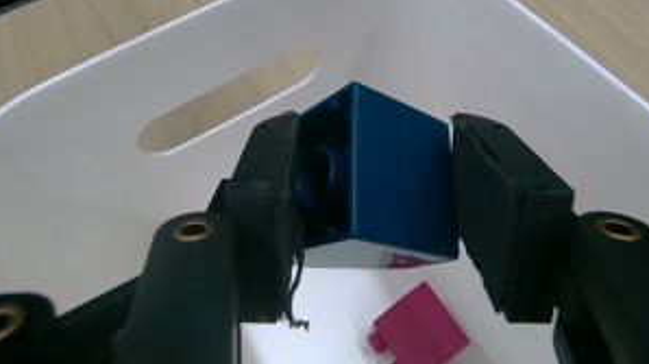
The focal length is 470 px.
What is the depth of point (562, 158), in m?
0.17
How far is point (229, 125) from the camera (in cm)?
20.7
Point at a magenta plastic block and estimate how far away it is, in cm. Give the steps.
Pixel: (419, 336)
Endpoints: (390, 354), (448, 312)
Span in pixels = sqrt((448 - 390)^2 + (354 - 312)^2) = 72 px
True span ≈ 3.3 cm
Distance from the camera = focal length * true span / span in pixels = 470 * 3.3 / 72 = 21.5 cm
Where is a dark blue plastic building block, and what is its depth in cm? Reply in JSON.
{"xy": [386, 175], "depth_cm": 8.9}
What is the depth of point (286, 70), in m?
0.33
